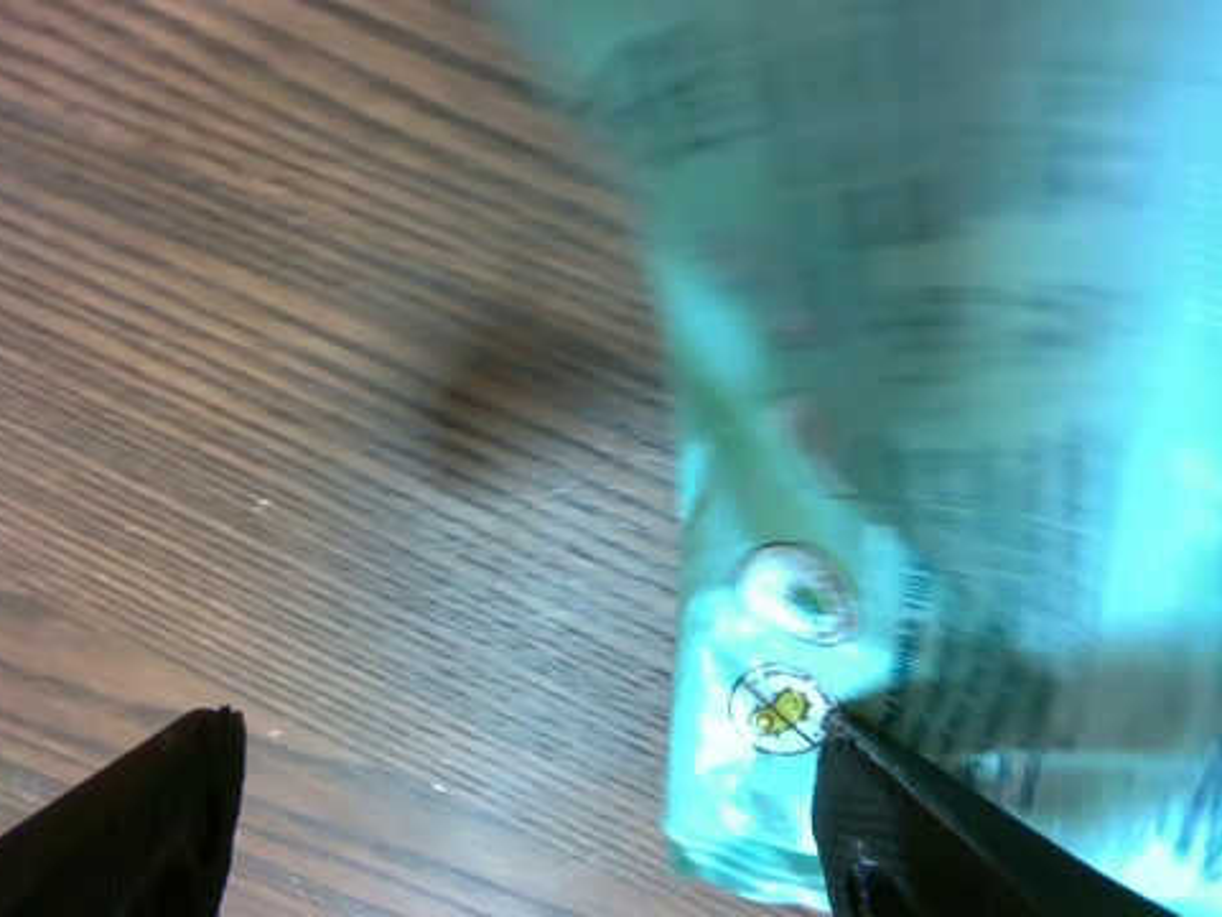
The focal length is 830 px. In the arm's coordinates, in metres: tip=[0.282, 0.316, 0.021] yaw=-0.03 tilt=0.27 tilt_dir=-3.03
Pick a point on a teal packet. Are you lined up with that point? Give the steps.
Teal packet: at (986, 199)
Going straight down, the gripper lands at: (579, 608)
Gap right in the image: about 0.039 m
Gap up in the image: about 0.060 m
Image right, in the arm's axes = (cos(yaw), sin(yaw)) = (cos(-0.03), sin(-0.03)) = (1.000, -0.030)
Image up, in the arm's axes = (-sin(yaw), cos(yaw)) = (0.030, 1.000)
Move = gap right * image right + gap up * image up = 0.039 * (1.000, -0.030) + 0.060 * (0.030, 1.000) = (0.041, 0.059) m
Target = tip + move = (0.282, 0.316) + (0.041, 0.059) = (0.323, 0.375) m
Length of the move = sqrt(0.041^2 + 0.059^2) = 0.072 m
Lined up (within 0.02 m)? 0.072 >= 0.02, so no
